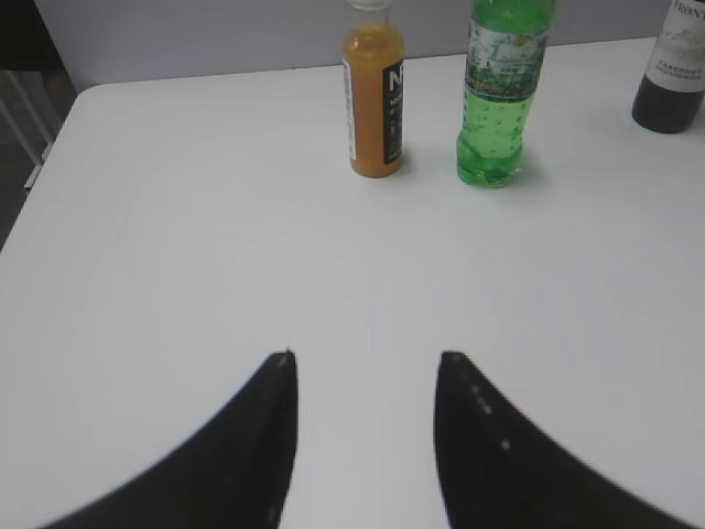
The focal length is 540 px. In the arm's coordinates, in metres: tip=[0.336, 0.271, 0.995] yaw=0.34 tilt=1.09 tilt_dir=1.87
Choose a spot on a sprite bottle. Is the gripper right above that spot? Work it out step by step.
Sprite bottle: pixel (508, 28)
Spot straight below the gripper: below the image
Gap right in the image ≈ 0.104 m
Gap up in the image ≈ 0.309 m
Image right, in the arm's axes = (cos(yaw), sin(yaw)) = (cos(0.34), sin(0.34)) = (0.943, 0.333)
Image up, in the arm's axes = (-sin(yaw), cos(yaw)) = (-0.333, 0.943)
Move = gap right · image right + gap up · image up = 0.104 · (0.943, 0.333) + 0.309 · (-0.333, 0.943) = (-0.005, 0.326) m
Target = tip + move = (0.336, 0.271) + (-0.005, 0.326) = (0.331, 0.597) m
Distance to move = √((-0.005)² + 0.326²) = 0.326 m
Lined up (within 0.02 m)? 0.326 ≥ 0.02, so no
